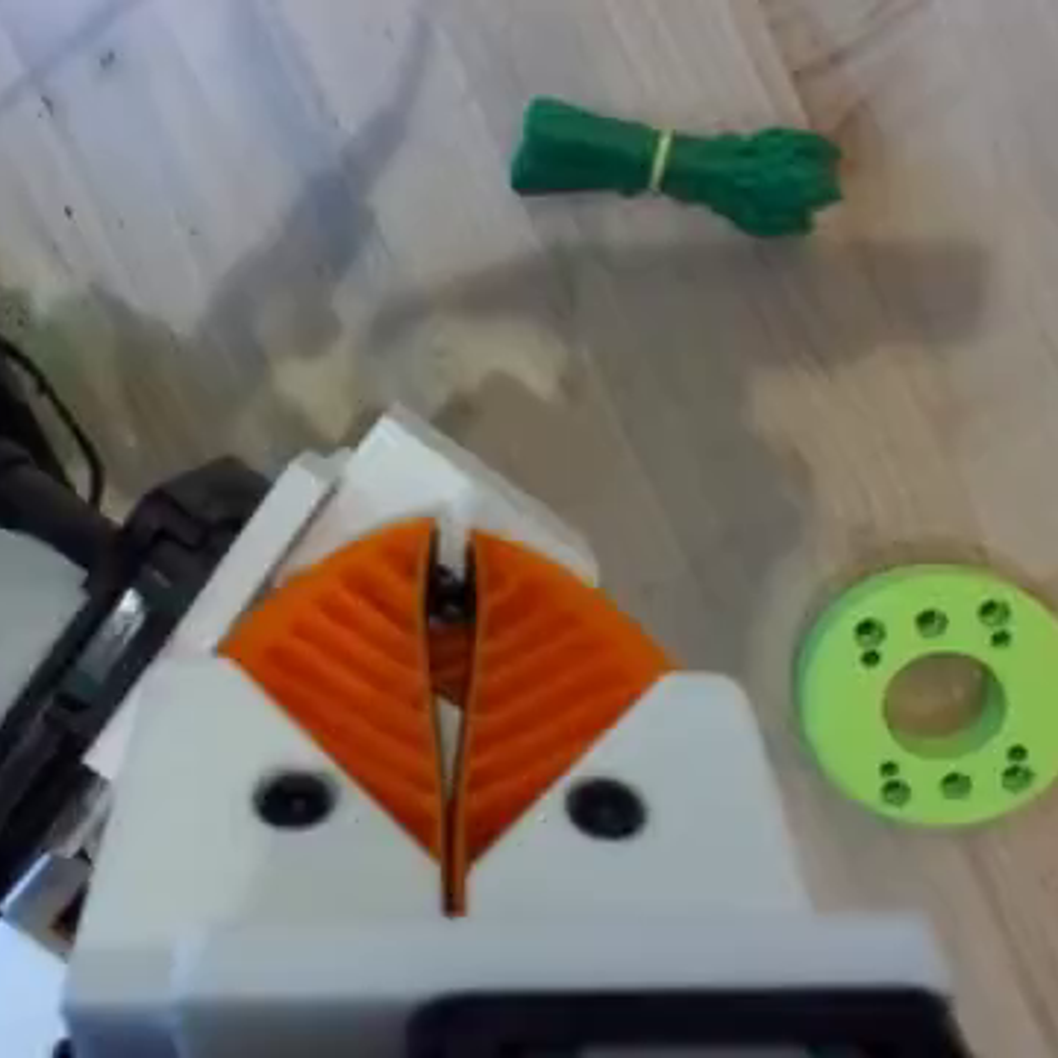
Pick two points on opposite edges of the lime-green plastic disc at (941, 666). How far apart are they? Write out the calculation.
True size ≈ 8.9 cm
Endpoints: (941, 565), (941, 824)
Size in pixels = 824 − 565 = 259 px
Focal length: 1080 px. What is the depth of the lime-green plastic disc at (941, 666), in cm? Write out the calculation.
Depth = focal length × true size ÷ size in pixels = 1080 × 8.9 ÷ 259 = 37.1 cm
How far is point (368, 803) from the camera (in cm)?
11.8
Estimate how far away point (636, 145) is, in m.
0.327
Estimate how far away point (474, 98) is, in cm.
35.2
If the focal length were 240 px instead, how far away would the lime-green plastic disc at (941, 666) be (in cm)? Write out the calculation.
Depth = focal length × true size ÷ size in pixels = 240 × 8.9 ÷ 259 = 8.2 cm
